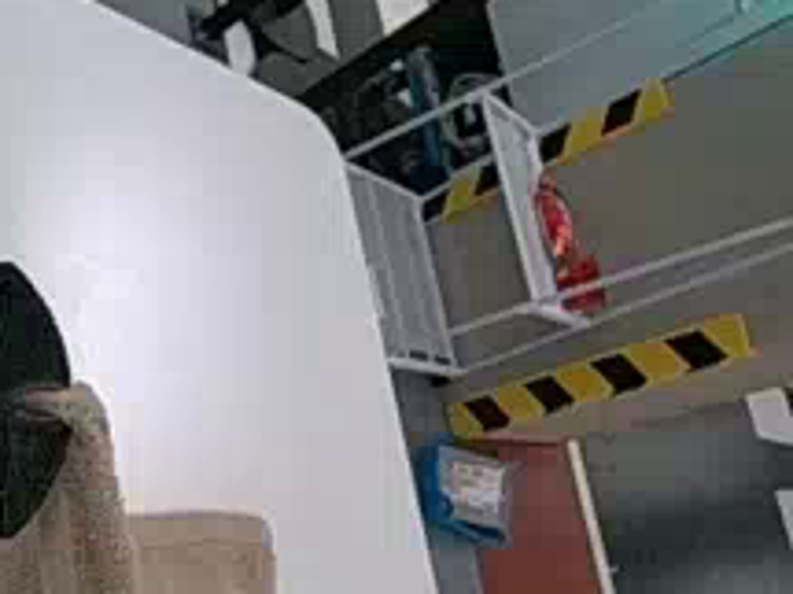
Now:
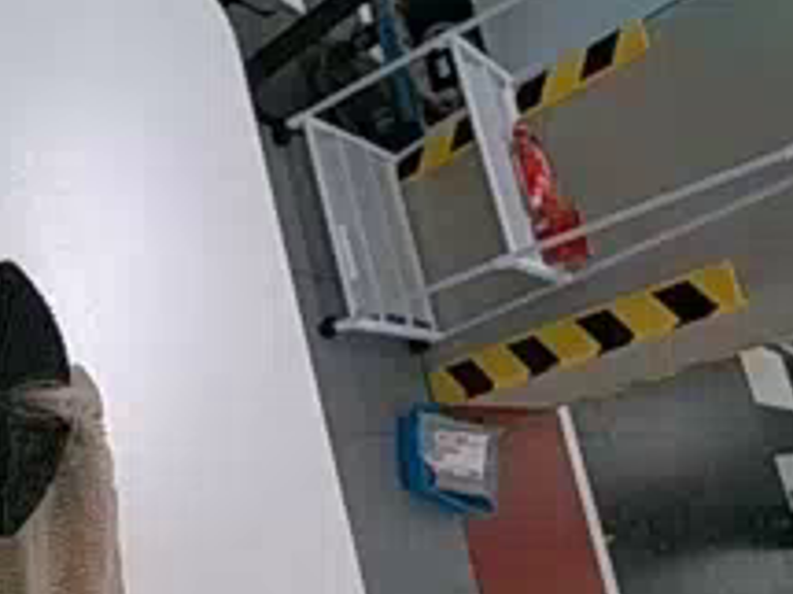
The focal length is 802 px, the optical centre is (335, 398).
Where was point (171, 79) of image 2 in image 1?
[299, 207]
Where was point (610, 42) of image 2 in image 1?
[631, 101]
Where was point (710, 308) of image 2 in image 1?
[719, 356]
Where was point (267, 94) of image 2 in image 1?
hidden
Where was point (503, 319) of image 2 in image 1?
[519, 359]
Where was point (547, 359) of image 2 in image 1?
[562, 398]
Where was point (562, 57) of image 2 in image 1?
[585, 113]
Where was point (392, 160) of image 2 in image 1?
[418, 201]
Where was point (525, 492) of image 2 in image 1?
[535, 522]
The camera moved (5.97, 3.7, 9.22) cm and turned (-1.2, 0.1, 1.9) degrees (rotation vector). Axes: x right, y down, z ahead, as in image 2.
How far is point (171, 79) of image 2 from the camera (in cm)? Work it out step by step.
Same point in image 1: (299, 207)
Lens distortion: small
With the camera's turn undone = (299, 207) rotated by (1.2, -0.1, -1.9) degrees = (291, 190)
Parallax in x = 291 - 171 = 120 px
Pixels from centre = 291 - 335 = -44 px
Depth = (focal length * move right - pixels from centre * move ahead) / parallax = (802 * 5.97 - (-44) * 9.22) / 120 = (4787.94 - (-405.68)) / 120 = 5193.62 / 120 = 43.3 cm
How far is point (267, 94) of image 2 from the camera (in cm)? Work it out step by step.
Same point in image 1: hidden, so can't triangulate
Depth by eye ≈ 199.0 cm
